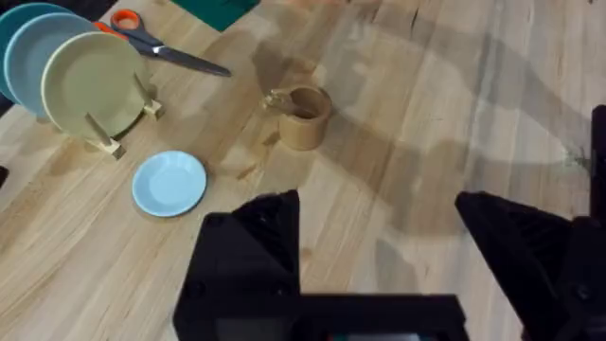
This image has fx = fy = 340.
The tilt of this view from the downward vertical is 27°.
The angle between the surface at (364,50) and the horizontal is 0°.
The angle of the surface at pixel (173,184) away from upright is 90°.
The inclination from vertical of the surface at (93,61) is 11°.
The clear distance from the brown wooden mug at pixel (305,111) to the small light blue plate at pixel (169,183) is 9 centimeters.
